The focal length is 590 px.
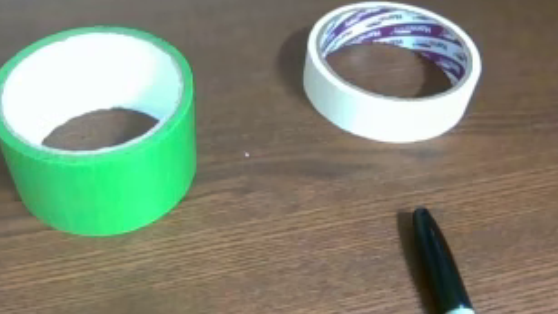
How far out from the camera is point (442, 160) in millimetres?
306

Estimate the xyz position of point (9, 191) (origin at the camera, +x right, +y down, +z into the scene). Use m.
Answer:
(-0.129, 0.017, 0.269)

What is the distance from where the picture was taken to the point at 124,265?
0.815 ft

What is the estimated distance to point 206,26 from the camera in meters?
0.367

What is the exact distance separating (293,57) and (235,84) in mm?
43

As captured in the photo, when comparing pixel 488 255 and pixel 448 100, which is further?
pixel 448 100

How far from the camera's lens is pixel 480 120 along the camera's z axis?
0.328m

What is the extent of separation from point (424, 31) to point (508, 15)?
7.9cm

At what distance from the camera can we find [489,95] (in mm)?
343

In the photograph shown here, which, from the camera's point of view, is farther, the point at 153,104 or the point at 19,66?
the point at 153,104

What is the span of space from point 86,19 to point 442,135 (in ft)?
0.742

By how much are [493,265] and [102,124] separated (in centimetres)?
19.9

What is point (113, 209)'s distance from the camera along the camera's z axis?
0.805 feet

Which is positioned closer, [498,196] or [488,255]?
[488,255]

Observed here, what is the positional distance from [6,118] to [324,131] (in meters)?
0.158

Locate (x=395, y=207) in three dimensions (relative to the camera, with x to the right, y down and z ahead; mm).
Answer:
(53, 24, 283)

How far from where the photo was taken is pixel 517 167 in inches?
12.06

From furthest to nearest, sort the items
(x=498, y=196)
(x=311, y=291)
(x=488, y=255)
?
1. (x=498, y=196)
2. (x=488, y=255)
3. (x=311, y=291)

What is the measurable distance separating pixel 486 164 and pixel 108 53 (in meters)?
0.195

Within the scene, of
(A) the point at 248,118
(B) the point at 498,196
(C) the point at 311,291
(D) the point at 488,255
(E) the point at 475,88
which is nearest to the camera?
(C) the point at 311,291

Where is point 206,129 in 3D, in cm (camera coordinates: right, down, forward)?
(-3.9, -1.4, 30.7)

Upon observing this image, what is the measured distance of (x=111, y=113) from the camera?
309 mm

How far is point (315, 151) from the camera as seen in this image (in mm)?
303
